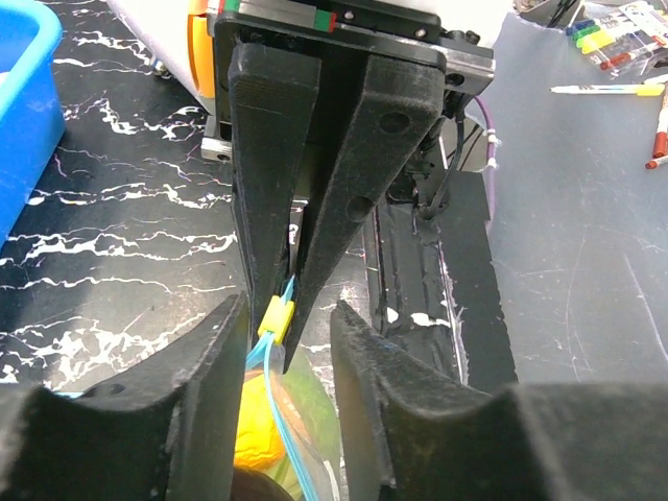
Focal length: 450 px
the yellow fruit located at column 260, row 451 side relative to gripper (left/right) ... left
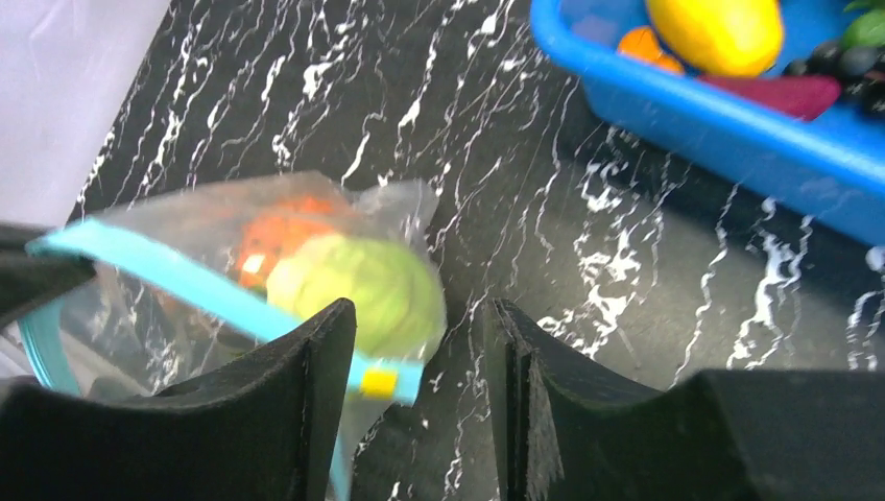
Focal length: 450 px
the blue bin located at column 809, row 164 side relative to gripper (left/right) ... right
